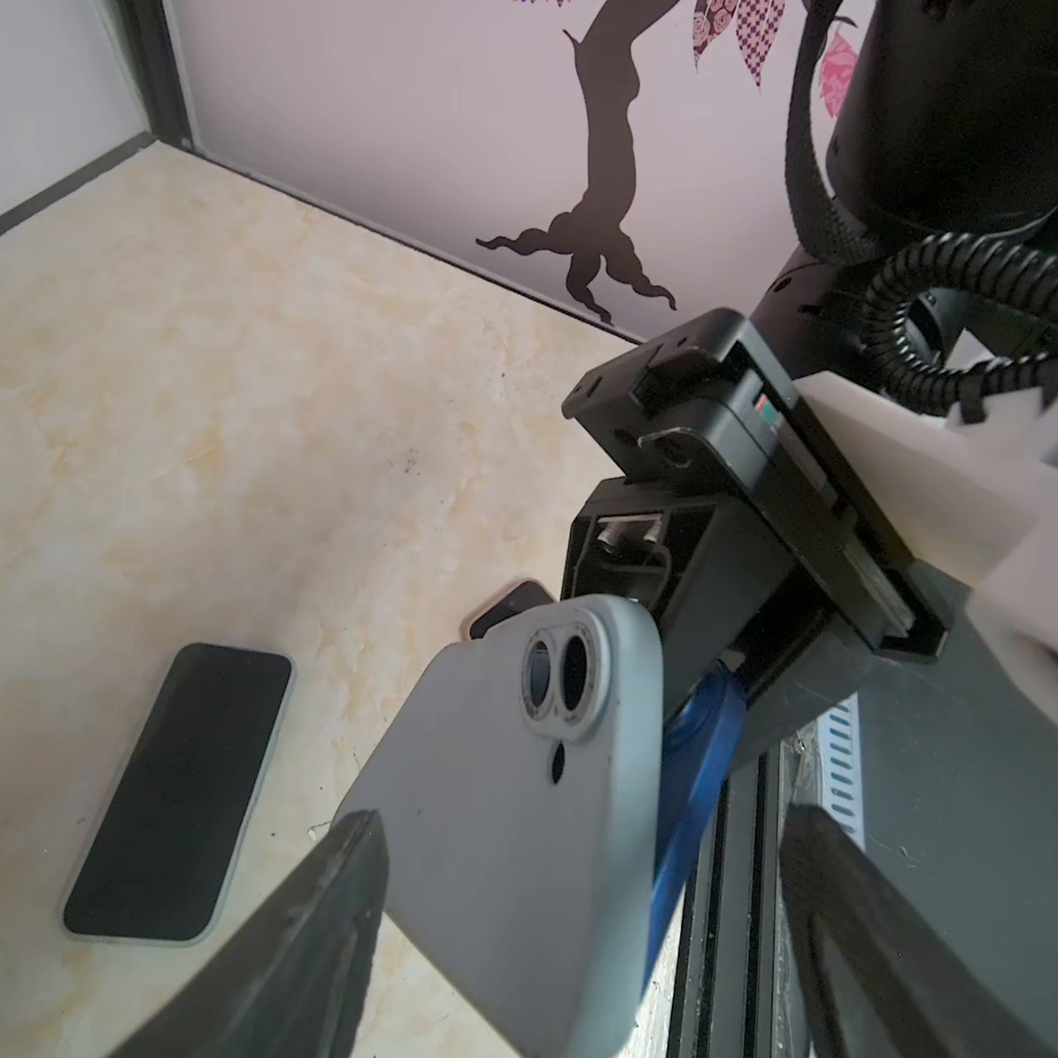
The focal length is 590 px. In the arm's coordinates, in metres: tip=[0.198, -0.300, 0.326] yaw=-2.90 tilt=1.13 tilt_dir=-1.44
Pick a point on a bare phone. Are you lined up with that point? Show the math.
Bare phone: at (149, 887)
Going straight down, the gripper lands at: (564, 856)
Offset right in the image ≈ -0.162 m
Offset up in the image ≈ 0.024 m (measured parallel to the ground, though from here the point appears below the landing spot)
Image right, in the arm's axes = (cos(yaw), sin(yaw)) = (cos(-2.90), sin(-2.90)) = (-0.971, -0.239)
Image up, in the arm's axes = (-sin(yaw), cos(yaw)) = (0.239, -0.971)
Move = offset right * image right + offset up * image up = -0.162 * (-0.971, -0.239) + 0.024 * (0.239, -0.971) = (0.163, 0.015) m
New position = tip + move = (0.198, -0.300) + (0.163, 0.015) = (0.361, -0.285) m
Length of the move = sqrt(0.163^2 + 0.015^2) = 0.164 m
Lined up (within 0.02 m)? 0.164 >= 0.02, so no
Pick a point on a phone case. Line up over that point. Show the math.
Phone case: at (509, 783)
Going straight down, the gripper lands at: (564, 856)
Offset right in the image ≈ -0.007 m
Offset up in the image ≈ 0.016 m
Image right, in the arm's axes = (cos(yaw), sin(yaw)) = (cos(-2.90), sin(-2.90)) = (-0.971, -0.239)
Image up, in the arm's axes = (-sin(yaw), cos(yaw)) = (0.239, -0.971)
Move = offset right * image right + offset up * image up = -0.007 * (-0.971, -0.239) + 0.016 * (0.239, -0.971) = (0.011, -0.014) m
New position = tip + move = (0.198, -0.300) + (0.011, -0.014) = (0.209, -0.314) m
Length of the move = sqrt(0.011^2 + (-0.014)^2) = 0.018 m
Already lined up (within 0.02 m)? 0.018 < 0.02, so yes
